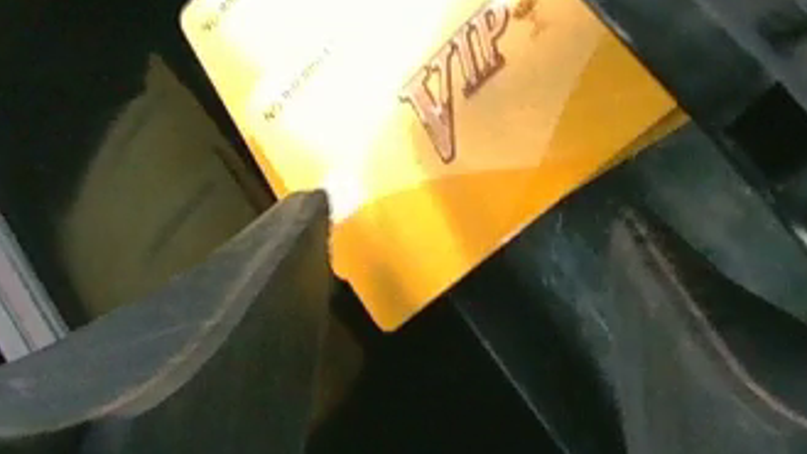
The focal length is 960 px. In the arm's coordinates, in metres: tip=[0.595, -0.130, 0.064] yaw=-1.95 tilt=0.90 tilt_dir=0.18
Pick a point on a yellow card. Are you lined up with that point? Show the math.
Yellow card: at (401, 57)
Where the gripper would land if lowered straight down: (507, 205)
Gap right in the picture ≈ -0.022 m
Gap up in the picture ≈ 0.022 m
Picture right, in the arm's axes = (cos(yaw), sin(yaw)) = (cos(-1.95), sin(-1.95)) = (-0.370, -0.929)
Picture up, in the arm's axes = (-sin(yaw), cos(yaw)) = (0.929, -0.370)
Move = gap right * picture right + gap up * picture up = -0.022 * (-0.370, -0.929) + 0.022 * (0.929, -0.370) = (0.029, 0.012) m
New position = tip + move = (0.595, -0.130) + (0.029, 0.012) = (0.624, -0.118) m
Distance to move = sqrt(0.029^2 + 0.012^2) = 0.031 m
Lined up (within 0.02 m)? 0.031 >= 0.02, so no
